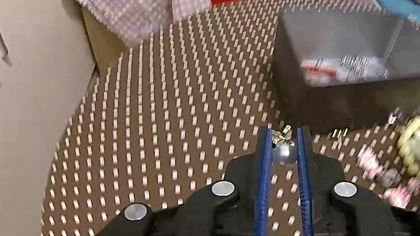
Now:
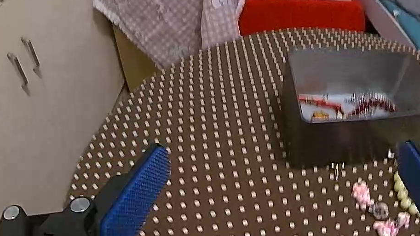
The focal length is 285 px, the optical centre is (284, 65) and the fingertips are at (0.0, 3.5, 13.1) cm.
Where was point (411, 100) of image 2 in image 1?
[405, 64]
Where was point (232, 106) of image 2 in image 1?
[219, 77]
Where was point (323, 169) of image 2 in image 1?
[324, 138]
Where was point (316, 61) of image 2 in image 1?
[310, 24]
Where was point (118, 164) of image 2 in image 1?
[100, 150]
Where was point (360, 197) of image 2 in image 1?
[367, 164]
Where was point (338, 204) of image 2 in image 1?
[346, 174]
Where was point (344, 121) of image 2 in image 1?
[349, 84]
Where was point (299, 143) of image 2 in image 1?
[299, 110]
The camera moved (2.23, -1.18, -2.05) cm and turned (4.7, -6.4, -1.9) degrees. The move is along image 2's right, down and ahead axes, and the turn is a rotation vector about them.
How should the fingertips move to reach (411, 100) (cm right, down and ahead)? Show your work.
Same point in image 1: (405, 64)
Lens distortion: significant, but it mostly cancels in the depth
With the camera's turn undone = (405, 64) rotated by (-4.7, 6.4, 1.9) degrees = (445, 93)
Parallax in x = 445 - 411 = 34 px
Pixels from centre = 445 - 284 = 161 px
Depth = (focal length · move right - pixels from centre · move ahead) / parallax = (285 · 2.23 - 161 · (-2.05)) / 34 = (635.55 - (-330.05)) / 34 = 965.6 / 34 = 28.4 cm
Right of the camera ≈ 13.7 cm
Down from the camera ≈ 3.9 cm
From the fingertips = (right, down, depth) - fingertips = (13.7, 3.9, 28.4) - (0.0, 3.5, 13.1) = (13.7, 0.4, 15.3) cm
If I closed now, would that point be between the fingertips? no
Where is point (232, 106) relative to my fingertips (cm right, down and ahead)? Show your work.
Same point in image 1: (219, 77)
Lens distortion: small
With the camera's turn undone = (219, 77) rotated by (-4.7, 6.4, 1.9) degrees = (251, 99)
Parallax in x = 251 - 232 = 19 px
Pixels from centre = 251 - 284 = -33 px
Depth = (focal length · move right - pixels from centre · move ahead) / parallax = (285 · 2.23 - (-33) · (-2.05)) / 19 = (635.55 - 67.65) / 19 = 567.9 / 19 = 29.9 cm
Right of the camera = (x - centre x) · depth / focal length = (232 - 284) · 29.9 / 285 = -5.5 cm
Down from the camera = (y - centre y) · depth / focal length = (106 - 65) · 29.9 / 285 = 4.3 cm
From the fingertips = (right, down, depth) - fingertips = (-5.5, 4.3, 29.9) - (0.0, 3.5, 13.1) = (-5.5, 0.8, 16.8) cm
If I closed now, would that point be between the fingertips? no
